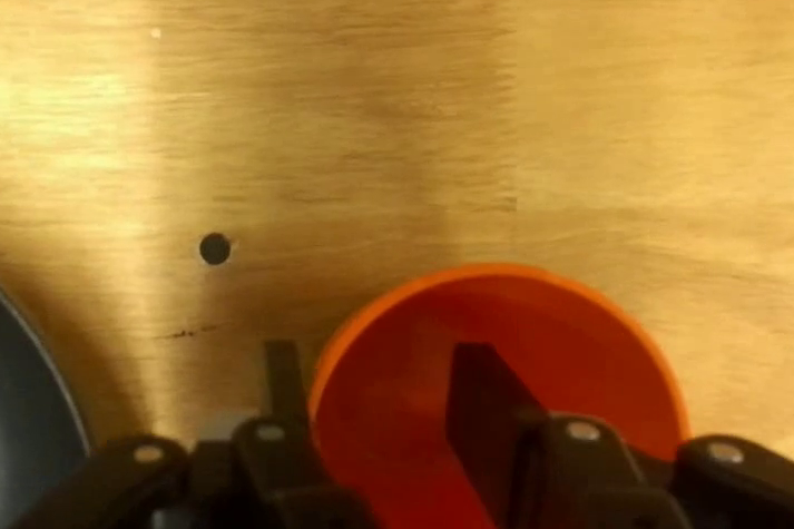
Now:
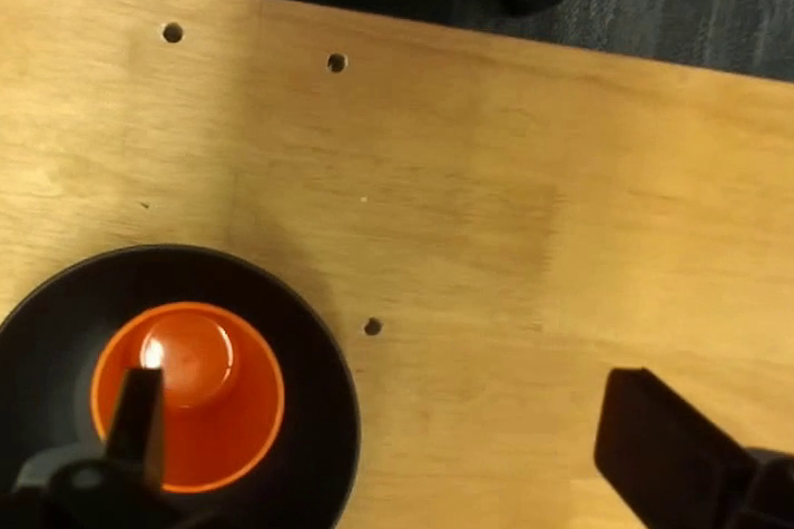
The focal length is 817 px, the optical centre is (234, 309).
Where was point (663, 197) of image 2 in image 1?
out of view
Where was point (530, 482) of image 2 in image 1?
hidden
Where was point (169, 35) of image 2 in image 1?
out of view
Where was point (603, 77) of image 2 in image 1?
out of view
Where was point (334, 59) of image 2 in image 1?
out of view
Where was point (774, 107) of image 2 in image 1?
out of view
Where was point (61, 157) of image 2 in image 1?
out of view
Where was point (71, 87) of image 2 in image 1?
out of view
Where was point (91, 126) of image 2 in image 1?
out of view
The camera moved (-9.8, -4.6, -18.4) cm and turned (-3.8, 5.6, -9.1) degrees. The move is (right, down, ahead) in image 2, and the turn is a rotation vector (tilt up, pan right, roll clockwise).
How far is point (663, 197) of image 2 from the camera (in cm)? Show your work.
In image 1: out of view, so can't triangulate
Depth: about 42.9 cm
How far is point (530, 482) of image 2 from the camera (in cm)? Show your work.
In image 1: hidden, so can't triangulate
Depth: about 44.7 cm
